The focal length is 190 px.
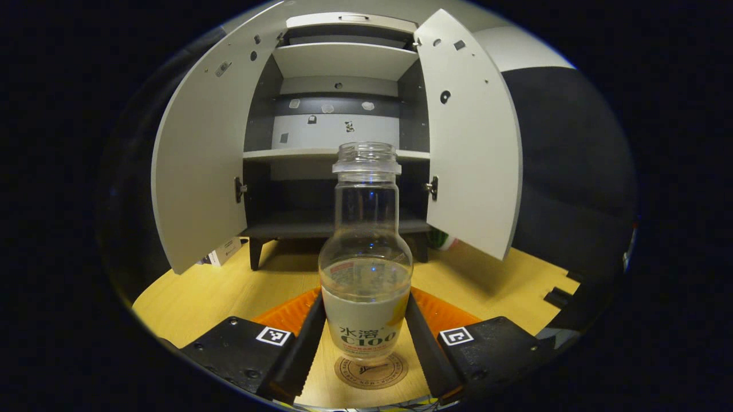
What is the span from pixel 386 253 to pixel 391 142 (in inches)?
25.09

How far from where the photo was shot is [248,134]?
362mm

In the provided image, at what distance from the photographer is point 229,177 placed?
0.905 ft

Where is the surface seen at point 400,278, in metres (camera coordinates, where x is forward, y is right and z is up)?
(0.103, 0.021, -0.048)

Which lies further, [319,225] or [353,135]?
[353,135]

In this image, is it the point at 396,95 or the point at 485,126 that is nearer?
the point at 485,126

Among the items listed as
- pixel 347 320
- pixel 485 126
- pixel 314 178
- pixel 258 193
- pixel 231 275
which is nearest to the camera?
pixel 347 320

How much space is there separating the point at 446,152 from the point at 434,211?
6.44 inches

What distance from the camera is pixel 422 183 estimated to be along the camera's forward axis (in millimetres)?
482

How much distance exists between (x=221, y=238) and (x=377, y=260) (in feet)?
0.96

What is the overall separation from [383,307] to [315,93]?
2.499 feet

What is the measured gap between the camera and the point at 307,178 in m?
0.58

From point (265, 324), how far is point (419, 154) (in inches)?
17.55

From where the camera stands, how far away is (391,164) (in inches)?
4.08

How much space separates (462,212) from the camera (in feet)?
1.04

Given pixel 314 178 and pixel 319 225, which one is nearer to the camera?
pixel 319 225

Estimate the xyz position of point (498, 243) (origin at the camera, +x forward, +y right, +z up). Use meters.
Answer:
(0.222, 0.203, -0.060)

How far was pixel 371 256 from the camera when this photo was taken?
10.1 cm

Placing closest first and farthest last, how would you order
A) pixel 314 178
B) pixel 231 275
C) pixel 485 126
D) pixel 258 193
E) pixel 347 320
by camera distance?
pixel 347 320 < pixel 485 126 < pixel 231 275 < pixel 258 193 < pixel 314 178

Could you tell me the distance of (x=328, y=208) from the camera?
0.58 meters

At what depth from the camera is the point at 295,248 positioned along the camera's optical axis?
51.3 cm

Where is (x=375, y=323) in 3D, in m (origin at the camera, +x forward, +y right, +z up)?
(0.098, 0.007, -0.086)

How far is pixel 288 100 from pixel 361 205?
0.70m
